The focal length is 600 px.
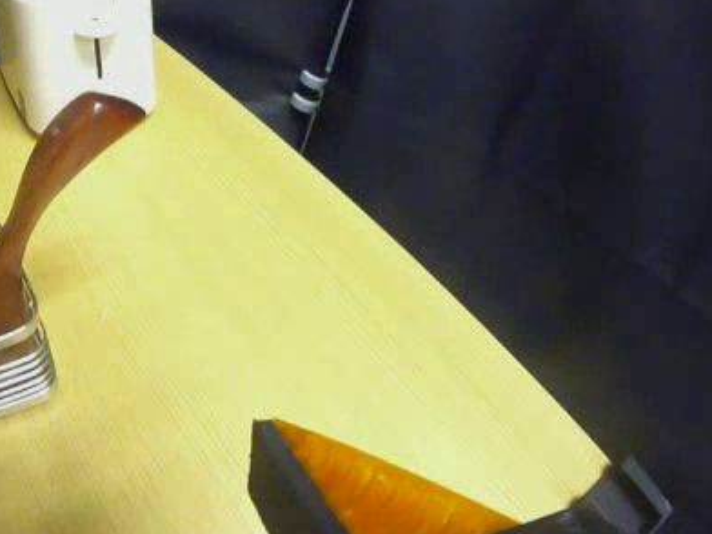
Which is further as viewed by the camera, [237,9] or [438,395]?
[237,9]

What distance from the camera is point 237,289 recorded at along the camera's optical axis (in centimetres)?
42.2

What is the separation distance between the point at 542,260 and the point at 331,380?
472mm

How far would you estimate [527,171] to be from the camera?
0.72 meters

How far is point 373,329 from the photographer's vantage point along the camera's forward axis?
1.422ft

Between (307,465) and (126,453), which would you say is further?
(126,453)

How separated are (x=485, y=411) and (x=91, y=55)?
44.1 centimetres

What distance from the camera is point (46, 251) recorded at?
0.39 metres

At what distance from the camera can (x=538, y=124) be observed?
678mm

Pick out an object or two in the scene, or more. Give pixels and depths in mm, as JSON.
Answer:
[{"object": "wooden counter", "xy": [187, 282], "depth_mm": 413}]

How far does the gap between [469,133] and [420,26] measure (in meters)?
0.16

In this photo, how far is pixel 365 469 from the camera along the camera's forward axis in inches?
5.28

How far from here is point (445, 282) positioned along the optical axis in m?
0.88

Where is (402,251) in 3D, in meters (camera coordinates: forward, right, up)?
(0.491, 0.039, 0.013)

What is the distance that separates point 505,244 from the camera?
79.1 centimetres

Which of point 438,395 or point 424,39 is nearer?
point 438,395

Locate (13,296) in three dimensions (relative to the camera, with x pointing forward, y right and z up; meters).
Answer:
(0.257, -0.169, -0.021)

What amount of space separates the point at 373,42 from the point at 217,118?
0.29 metres
